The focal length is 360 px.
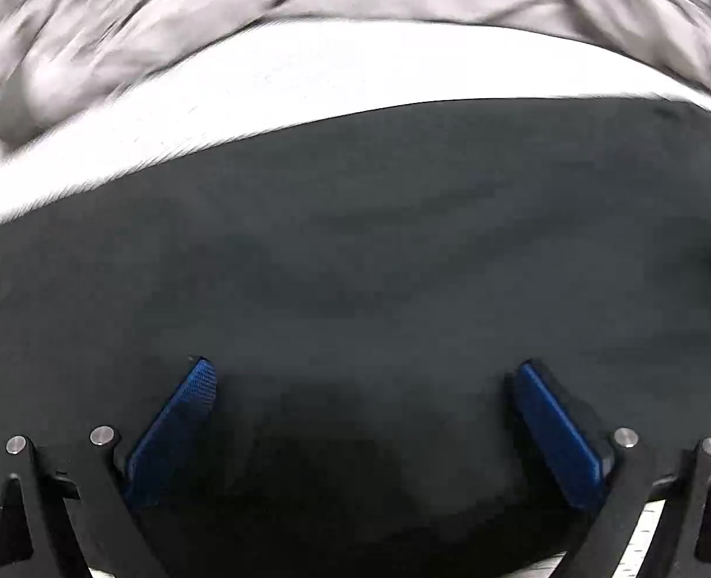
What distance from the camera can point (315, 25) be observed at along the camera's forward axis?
49.6cm

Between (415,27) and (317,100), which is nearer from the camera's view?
(317,100)

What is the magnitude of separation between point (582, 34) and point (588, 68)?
0.11m

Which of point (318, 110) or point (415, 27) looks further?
point (415, 27)

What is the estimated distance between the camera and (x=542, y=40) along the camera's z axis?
49.6cm

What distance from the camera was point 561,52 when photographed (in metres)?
0.47

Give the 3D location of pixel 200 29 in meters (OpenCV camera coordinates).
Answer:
(-0.255, -0.410, 0.426)

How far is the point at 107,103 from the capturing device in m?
0.39

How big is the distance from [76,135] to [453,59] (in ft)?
1.87

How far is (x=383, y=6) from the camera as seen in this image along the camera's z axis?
1.558 feet

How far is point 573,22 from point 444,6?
270 mm

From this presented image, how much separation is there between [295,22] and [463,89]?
0.35 metres

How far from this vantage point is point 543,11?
0.46 meters

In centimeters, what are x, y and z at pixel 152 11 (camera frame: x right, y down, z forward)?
(-37.4, -48.5, 41.8)

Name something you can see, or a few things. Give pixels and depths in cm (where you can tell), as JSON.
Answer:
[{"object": "dark pants", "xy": [374, 252]}, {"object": "white mattress", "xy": [316, 65], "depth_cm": 42.3}]

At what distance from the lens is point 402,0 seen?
18.45 inches

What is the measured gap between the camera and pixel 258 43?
0.48 m
